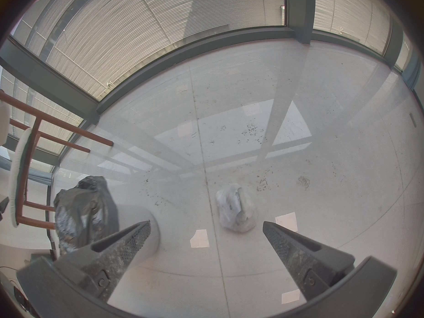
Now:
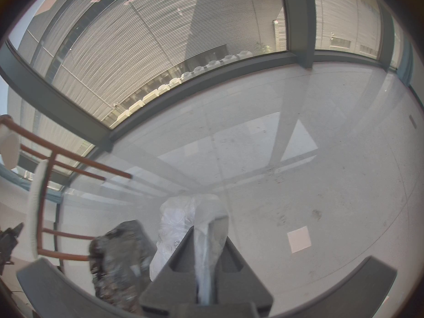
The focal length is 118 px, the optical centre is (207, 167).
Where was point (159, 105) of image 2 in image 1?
[147, 72]
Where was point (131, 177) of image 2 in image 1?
[113, 145]
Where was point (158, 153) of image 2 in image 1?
[140, 118]
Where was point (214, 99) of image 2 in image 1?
[203, 65]
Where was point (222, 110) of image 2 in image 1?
[208, 75]
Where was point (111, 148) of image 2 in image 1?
[98, 120]
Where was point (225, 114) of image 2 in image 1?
[211, 78]
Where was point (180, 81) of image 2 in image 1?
[170, 49]
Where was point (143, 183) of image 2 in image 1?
[124, 149]
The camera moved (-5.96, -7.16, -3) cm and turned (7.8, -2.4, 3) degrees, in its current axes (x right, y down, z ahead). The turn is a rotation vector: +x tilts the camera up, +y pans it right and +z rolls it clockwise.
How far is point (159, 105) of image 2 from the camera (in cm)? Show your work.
In image 1: (147, 72)
Lens distortion: too large to triangulate
Depth by eye ≈ 63.2 cm
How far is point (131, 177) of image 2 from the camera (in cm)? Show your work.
In image 1: (113, 145)
Lens distortion: too large to triangulate
Depth by eye ≈ 56.9 cm
